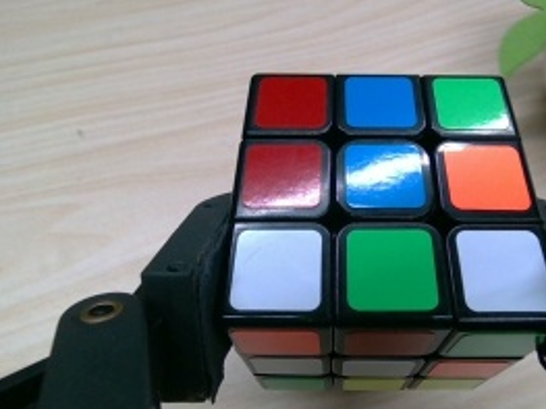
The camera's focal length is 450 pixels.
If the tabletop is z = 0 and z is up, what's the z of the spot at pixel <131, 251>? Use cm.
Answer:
0.0 cm.
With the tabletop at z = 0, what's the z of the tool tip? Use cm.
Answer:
6.1 cm.
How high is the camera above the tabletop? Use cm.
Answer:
15.8 cm.
